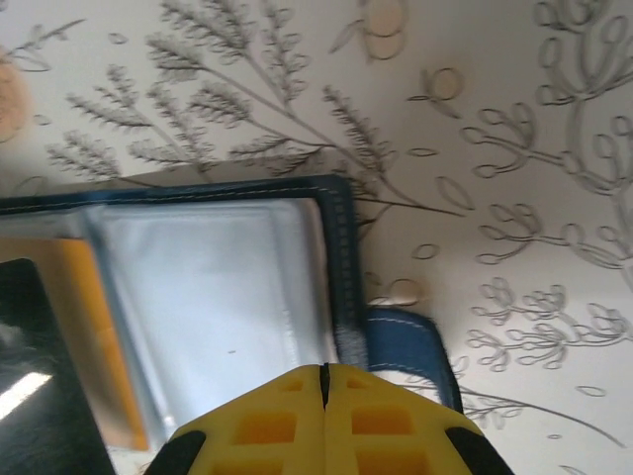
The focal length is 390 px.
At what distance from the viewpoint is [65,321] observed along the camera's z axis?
123 mm

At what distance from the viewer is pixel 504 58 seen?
83 millimetres

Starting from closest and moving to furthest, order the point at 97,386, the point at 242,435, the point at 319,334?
the point at 242,435
the point at 319,334
the point at 97,386

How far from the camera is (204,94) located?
10.1 centimetres

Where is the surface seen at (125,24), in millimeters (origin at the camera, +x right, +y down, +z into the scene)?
(-50, -55, 99)

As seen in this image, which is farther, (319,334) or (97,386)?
(97,386)

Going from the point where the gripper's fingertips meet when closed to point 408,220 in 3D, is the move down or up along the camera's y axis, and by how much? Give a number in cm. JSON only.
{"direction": "up", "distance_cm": 4.0}

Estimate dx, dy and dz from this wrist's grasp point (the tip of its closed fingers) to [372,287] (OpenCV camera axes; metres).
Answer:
(0.014, -0.021, 0.017)

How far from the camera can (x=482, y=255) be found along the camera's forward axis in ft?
0.328

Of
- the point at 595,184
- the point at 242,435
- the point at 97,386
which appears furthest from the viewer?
the point at 97,386

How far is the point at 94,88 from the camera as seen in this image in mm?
107

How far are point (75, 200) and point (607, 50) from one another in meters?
0.145

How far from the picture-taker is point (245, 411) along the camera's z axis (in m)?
0.070

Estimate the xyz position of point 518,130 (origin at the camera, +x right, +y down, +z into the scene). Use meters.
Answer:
(0.045, -0.024, 0.087)

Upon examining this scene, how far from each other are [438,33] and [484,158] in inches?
1.18

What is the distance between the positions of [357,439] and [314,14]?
8.8cm

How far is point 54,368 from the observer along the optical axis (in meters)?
0.119

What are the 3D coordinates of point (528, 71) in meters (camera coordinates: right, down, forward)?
(0.045, -0.036, 0.083)

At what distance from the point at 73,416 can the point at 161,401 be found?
0.090 feet

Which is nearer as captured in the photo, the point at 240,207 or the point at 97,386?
the point at 240,207

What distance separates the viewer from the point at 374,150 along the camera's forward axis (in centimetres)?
9.6

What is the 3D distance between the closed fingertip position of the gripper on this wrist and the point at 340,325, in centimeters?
1.9

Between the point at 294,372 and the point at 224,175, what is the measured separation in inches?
2.23

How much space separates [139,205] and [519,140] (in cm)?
10.1

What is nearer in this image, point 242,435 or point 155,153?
point 242,435

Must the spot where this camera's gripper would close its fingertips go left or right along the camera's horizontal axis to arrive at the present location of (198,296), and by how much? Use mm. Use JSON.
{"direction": "left", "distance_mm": 37}

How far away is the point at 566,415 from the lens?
0.112 m
